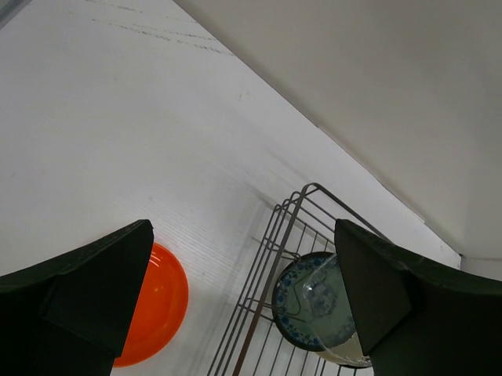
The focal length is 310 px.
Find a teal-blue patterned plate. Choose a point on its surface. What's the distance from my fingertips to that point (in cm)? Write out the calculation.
Where the fingertips would meet: at (241, 225), depth: about 14.9 cm
Teal-blue patterned plate: at (297, 304), depth: about 46.9 cm
Ahead = object depth - fingertip depth = 46.9 - 14.9 = 32.0 cm
Right of the fingertips: about 7.4 cm
Down from the fingertips: about 15.5 cm
Straight-line distance = sqrt(ahead^2 + right^2 + down^2) = sqrt(32.0^2 + 7.4^2 + 15.5^2) = 36.3 cm
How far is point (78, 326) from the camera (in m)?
0.088
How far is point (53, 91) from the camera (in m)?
0.378
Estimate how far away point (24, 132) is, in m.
0.355
